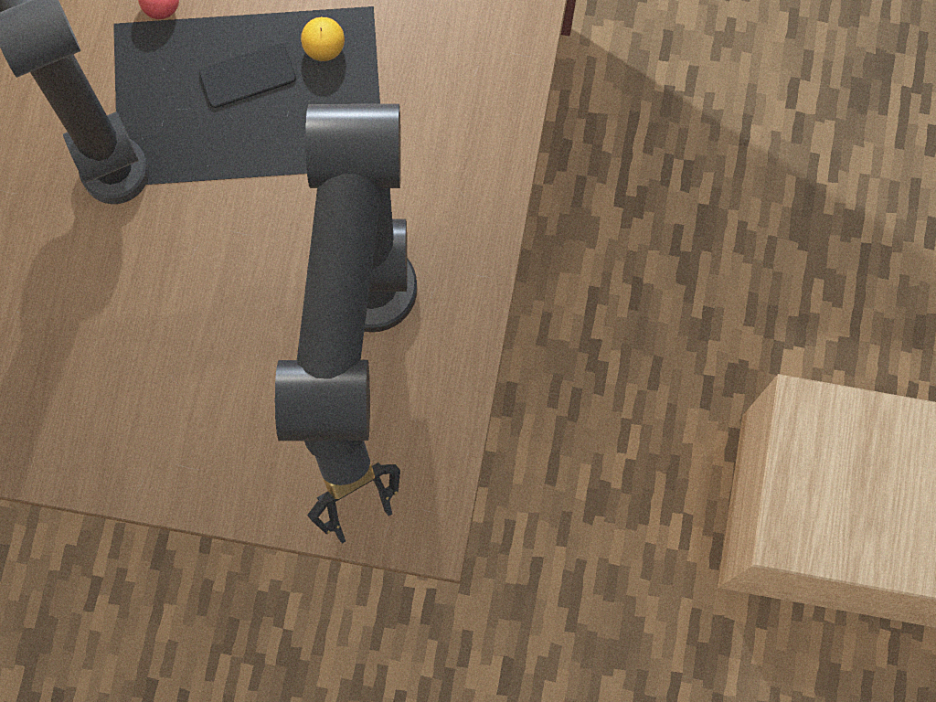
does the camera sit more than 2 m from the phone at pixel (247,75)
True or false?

True.

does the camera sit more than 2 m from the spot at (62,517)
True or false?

True.

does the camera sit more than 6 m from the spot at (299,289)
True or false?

False.

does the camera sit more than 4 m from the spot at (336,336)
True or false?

False.

